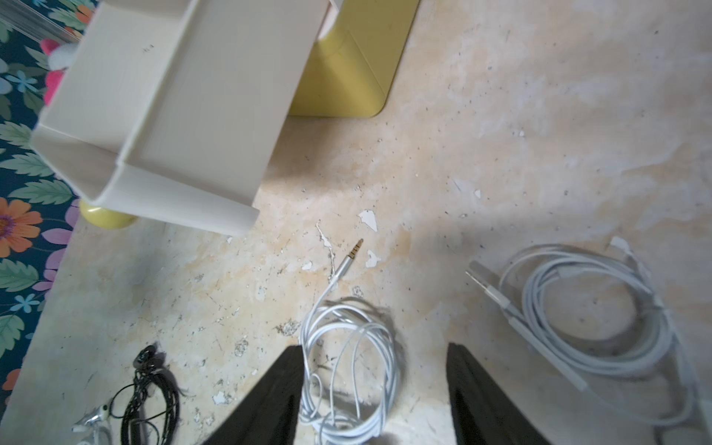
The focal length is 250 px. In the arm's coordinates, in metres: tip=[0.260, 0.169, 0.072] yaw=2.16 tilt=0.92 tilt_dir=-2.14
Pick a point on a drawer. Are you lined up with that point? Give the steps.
Drawer: at (173, 197)
Where the gripper would land if lowered straight down: (420, 343)
Offset right in the picture ~ -0.063 m
Offset up in the picture ~ 0.055 m
Picture right, in the arm's axes = (cos(yaw), sin(yaw)) = (cos(2.16), sin(2.16)) = (-0.556, 0.831)
Picture up, in the arm's axes = (-sin(yaw), cos(yaw)) = (-0.831, -0.556)
Move = offset right * picture right + offset up * picture up = -0.063 * (-0.556, 0.831) + 0.055 * (-0.831, -0.556) = (-0.011, -0.083) m
New position = tip + move = (0.260, 0.169) + (-0.011, -0.083) = (0.249, 0.086) m
Length of the move = sqrt((-0.011)**2 + (-0.083)**2) = 0.084 m
Lined up (within 0.02 m)? 0.084 >= 0.02, so no
